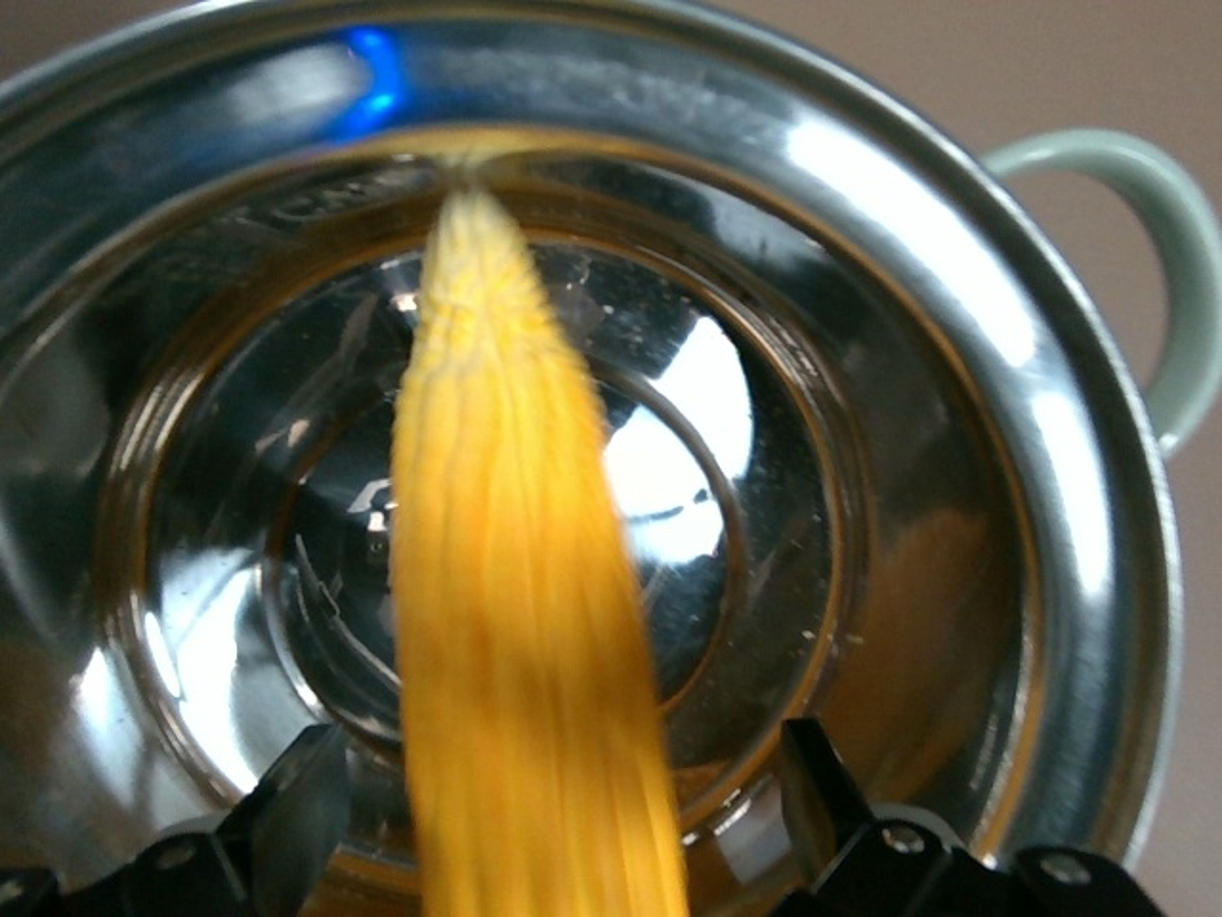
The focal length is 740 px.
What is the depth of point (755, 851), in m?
0.20
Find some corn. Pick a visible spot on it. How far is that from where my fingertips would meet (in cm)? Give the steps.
Where the fingertips would meet: at (567, 730), depth ≈ 16.4 cm
Corn: at (526, 631), depth ≈ 13.8 cm
Ahead = object depth − fingertip depth = 13.8 − 16.4 = -2.6 cm
Right of the fingertips ≈ -0.6 cm
Down from the fingertips ≈ -2.8 cm
Total distance = √(ahead² + right² + down²) = √((-2.6)² + (-0.6)² + (-2.8)²) = 3.9 cm
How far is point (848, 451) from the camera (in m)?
0.19
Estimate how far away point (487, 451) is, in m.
0.14
